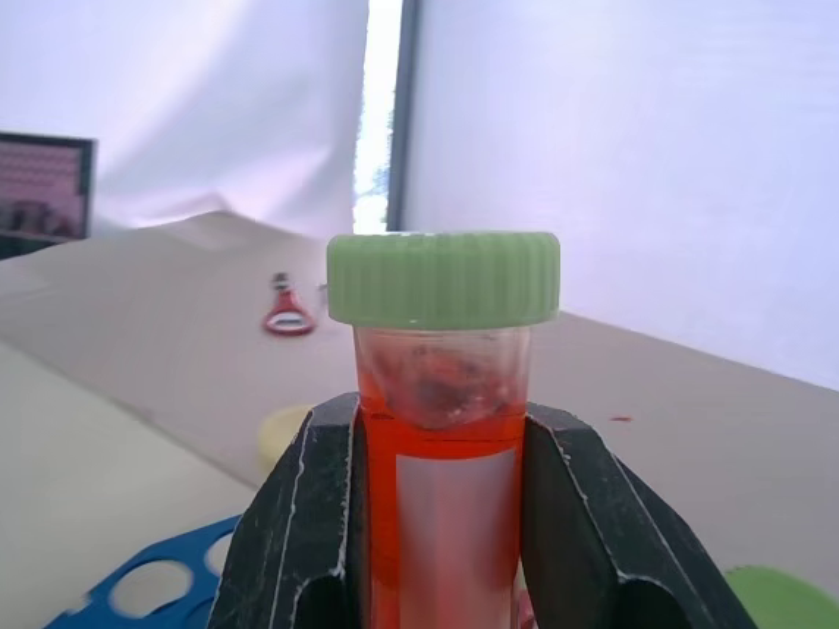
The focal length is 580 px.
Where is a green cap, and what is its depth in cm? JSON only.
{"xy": [442, 277], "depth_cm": 7.3}
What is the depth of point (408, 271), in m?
0.07
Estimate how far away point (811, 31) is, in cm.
64.6
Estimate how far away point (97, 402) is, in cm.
40.5
